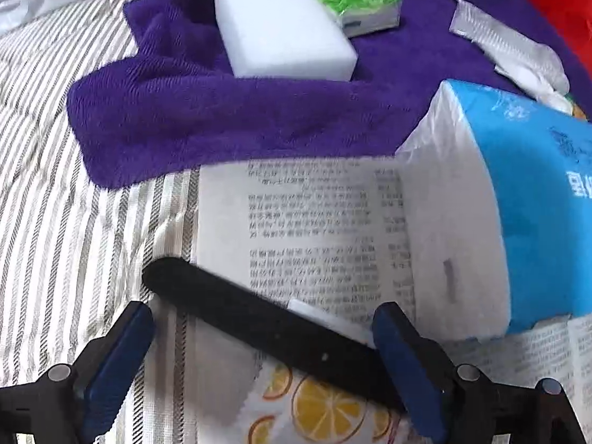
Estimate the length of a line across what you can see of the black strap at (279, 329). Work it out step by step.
Real span ≈ 1.8 cm
Endpoints: (267, 356), (289, 309)
Span in the image = √((289 - 267)² + (356 - 309)²) = 52 px
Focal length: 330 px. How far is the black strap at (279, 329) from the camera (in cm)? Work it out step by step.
Depth = focal length · real span / span in the image = 330 · 1.8 / 52 = 11.4 cm
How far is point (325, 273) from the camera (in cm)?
12.3
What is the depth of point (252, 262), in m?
0.125
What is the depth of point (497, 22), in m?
0.193
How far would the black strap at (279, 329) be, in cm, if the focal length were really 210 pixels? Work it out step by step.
Depth = focal length · real span / span in the image = 210 · 1.8 / 52 = 7.3 cm
